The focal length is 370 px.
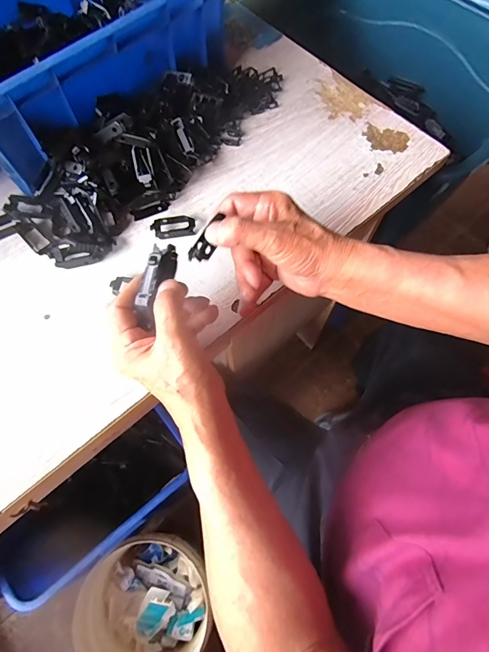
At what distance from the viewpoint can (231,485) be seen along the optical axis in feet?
0.991

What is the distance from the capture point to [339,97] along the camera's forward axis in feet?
1.719

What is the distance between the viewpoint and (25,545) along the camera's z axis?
31.12 inches

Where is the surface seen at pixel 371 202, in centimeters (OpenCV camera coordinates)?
(15.5, -14.9, 45.2)

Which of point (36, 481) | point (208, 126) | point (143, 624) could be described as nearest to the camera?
point (36, 481)

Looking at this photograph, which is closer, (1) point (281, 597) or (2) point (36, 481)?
(1) point (281, 597)

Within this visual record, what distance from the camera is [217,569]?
0.988 ft

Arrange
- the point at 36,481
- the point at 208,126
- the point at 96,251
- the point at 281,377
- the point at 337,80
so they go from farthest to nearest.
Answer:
the point at 281,377, the point at 337,80, the point at 208,126, the point at 96,251, the point at 36,481

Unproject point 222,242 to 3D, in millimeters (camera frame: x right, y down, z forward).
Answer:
(-18, -70, 311)

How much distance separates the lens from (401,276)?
309mm

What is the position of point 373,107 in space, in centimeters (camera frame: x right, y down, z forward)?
(17.7, -29.9, 51.1)

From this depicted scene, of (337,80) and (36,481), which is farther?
(337,80)

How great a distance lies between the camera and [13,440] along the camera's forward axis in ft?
1.169

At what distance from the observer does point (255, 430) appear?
0.578 m

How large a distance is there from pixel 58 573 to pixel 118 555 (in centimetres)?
12.5

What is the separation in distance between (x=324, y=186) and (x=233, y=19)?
0.360 metres

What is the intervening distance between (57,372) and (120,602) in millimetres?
719

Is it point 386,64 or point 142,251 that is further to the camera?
point 386,64

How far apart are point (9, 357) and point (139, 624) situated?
75.0 cm

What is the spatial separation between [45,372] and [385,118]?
52.9 cm

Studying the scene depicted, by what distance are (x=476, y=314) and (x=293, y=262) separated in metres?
0.155

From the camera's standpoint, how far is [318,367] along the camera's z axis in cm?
110.5

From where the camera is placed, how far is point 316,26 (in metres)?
0.850
